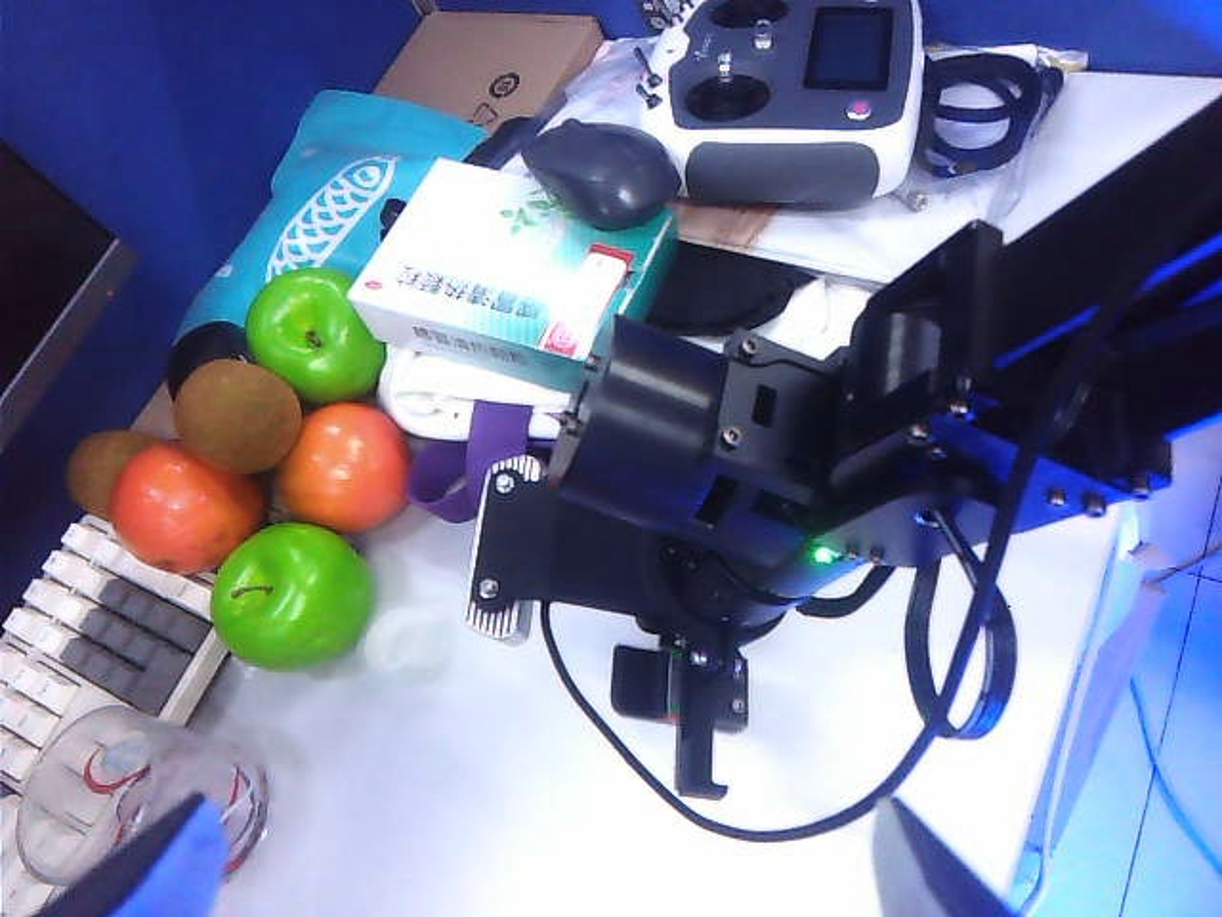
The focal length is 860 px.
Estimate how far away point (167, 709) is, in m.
0.482
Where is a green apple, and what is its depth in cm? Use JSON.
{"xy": [291, 597], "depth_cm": 45.5}
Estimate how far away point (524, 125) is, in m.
0.602
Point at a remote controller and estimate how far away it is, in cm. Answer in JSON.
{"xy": [791, 86], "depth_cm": 47.0}
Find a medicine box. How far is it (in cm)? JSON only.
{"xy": [514, 287], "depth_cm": 44.7}
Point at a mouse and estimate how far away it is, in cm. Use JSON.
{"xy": [600, 172], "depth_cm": 43.9}
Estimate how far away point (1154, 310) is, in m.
0.159
